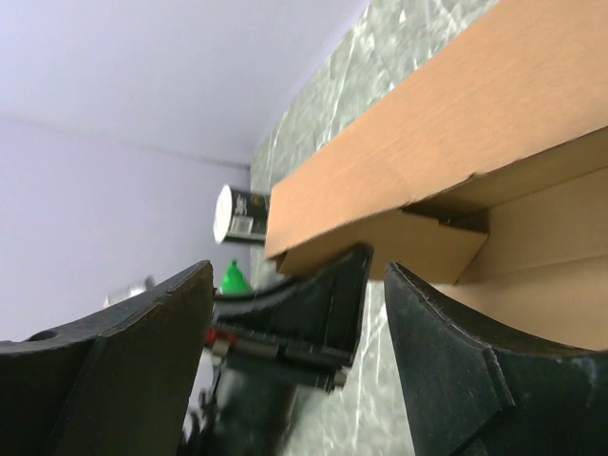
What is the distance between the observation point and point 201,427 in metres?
0.25

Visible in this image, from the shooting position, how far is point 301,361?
242mm

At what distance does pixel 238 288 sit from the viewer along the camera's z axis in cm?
62.7

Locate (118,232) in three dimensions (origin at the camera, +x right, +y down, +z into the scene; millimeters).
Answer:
(-375, 12, 723)

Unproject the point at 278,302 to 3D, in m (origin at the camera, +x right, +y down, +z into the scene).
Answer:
(-0.021, 0.050, 0.243)

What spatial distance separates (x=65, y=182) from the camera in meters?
0.71

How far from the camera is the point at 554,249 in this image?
10.80 inches

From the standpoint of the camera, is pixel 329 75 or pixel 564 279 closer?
pixel 564 279

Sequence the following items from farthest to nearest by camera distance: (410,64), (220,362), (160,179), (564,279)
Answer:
1. (160,179)
2. (410,64)
3. (564,279)
4. (220,362)

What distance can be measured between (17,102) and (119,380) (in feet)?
2.70

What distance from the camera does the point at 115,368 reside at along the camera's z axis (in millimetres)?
76

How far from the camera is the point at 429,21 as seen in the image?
1.409 feet

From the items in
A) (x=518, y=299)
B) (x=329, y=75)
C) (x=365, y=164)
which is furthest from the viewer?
(x=329, y=75)

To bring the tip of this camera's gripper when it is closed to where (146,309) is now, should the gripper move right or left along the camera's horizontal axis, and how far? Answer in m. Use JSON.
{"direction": "left", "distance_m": 0.036}

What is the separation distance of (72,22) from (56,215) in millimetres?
330

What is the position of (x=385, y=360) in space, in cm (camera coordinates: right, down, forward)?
(8.1, 14.7, 40.7)

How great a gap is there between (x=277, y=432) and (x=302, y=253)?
0.397 feet

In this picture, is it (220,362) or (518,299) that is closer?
(220,362)

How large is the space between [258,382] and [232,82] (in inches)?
23.48

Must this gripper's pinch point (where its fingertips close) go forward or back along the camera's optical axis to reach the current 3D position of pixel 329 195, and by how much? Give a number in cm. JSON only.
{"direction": "forward", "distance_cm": 5.6}

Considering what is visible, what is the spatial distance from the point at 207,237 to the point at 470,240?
61.6 centimetres

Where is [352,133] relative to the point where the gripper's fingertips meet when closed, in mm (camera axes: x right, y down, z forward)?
(27, -67, 46)

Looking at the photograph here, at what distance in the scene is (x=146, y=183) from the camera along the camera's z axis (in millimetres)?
790

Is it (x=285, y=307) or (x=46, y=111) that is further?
(x=46, y=111)

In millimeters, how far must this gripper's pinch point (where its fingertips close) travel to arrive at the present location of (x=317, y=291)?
109

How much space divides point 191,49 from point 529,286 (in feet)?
1.98

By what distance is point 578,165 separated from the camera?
0.24m
